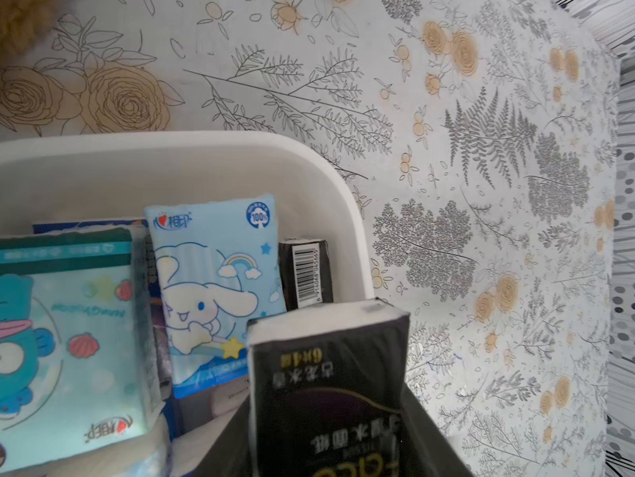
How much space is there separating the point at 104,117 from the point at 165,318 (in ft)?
0.370

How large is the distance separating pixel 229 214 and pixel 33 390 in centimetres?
8.2

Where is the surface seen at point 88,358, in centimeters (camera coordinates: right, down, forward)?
(-7.8, 3.8, 9.4)

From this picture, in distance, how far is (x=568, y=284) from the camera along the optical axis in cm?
36.3

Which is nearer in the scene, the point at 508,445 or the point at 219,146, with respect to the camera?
the point at 219,146

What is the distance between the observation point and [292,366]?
0.065 m

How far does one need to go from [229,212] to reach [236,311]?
38mm

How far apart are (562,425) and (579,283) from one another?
0.611 ft

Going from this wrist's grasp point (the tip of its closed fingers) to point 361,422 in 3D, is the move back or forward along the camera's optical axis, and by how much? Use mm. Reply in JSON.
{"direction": "back", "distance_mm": 25}

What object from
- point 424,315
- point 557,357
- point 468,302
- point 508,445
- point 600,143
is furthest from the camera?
point 600,143

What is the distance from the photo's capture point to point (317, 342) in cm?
6.6

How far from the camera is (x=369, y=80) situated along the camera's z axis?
21.8 centimetres

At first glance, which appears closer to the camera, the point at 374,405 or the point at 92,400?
the point at 374,405

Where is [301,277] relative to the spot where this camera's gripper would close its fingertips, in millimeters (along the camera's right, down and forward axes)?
(-10, -33, 35)

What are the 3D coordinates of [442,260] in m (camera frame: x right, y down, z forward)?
(0.120, 0.020, 0.255)

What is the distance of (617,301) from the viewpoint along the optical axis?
0.457 m

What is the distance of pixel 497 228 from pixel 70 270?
347mm

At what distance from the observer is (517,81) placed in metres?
0.306

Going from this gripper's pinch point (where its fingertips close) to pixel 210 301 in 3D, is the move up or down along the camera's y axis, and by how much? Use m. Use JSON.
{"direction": "up", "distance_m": 0.027}

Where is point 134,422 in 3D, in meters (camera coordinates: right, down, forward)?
(-0.067, 0.063, 0.099)

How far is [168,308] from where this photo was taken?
0.339ft

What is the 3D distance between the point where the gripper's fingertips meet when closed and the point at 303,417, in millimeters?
31

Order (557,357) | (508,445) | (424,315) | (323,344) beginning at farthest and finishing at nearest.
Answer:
(557,357) > (508,445) > (424,315) > (323,344)

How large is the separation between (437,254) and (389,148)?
0.104 metres

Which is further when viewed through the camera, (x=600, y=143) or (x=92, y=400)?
(x=600, y=143)

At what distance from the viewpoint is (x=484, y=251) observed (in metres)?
0.282

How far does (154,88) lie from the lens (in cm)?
15.5
